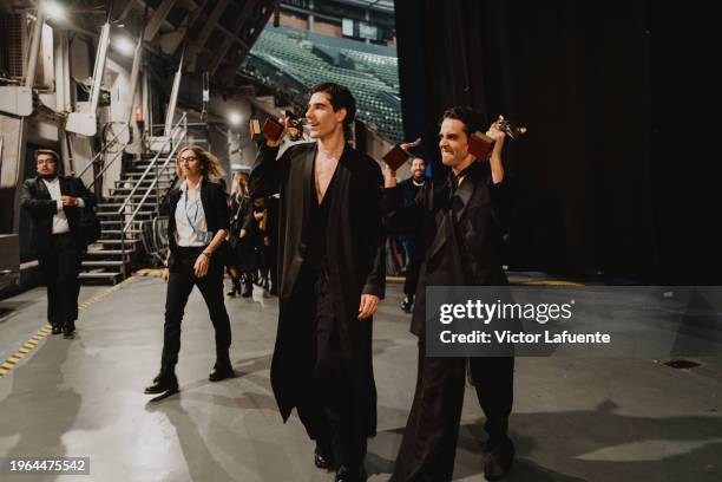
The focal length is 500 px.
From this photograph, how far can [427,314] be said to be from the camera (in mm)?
2191

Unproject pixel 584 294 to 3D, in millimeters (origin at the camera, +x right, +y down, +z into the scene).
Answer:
(2996, 719, 6668)

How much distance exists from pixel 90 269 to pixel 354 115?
9.66 meters

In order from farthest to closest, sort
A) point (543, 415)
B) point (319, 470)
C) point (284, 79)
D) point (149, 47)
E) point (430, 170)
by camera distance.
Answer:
point (284, 79), point (149, 47), point (430, 170), point (543, 415), point (319, 470)

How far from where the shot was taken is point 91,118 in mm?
10672

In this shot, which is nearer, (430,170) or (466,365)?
(466,365)

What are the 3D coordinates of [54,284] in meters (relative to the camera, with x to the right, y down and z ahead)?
(-3.29, 0.46, 5.35)

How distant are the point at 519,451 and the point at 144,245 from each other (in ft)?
32.2

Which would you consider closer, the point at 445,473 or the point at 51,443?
the point at 445,473

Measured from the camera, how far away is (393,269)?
10531 millimetres

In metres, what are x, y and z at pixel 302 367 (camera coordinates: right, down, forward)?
(-0.29, 0.62, 2.43)

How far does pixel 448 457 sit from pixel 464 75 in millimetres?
7176

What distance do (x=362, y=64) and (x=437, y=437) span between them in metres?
39.9

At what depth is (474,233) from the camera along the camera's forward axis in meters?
2.22

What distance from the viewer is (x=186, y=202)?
382 centimetres

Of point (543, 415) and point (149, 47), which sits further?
point (149, 47)

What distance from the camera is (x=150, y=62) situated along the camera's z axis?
1634 centimetres

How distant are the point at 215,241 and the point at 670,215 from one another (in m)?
4.74

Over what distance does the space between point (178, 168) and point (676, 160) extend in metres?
4.99

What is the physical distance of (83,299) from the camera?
7.57 meters

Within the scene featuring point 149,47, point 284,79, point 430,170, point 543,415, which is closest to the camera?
point 543,415

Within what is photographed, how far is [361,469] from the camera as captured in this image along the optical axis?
7.93 ft

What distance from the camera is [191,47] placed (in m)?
18.7
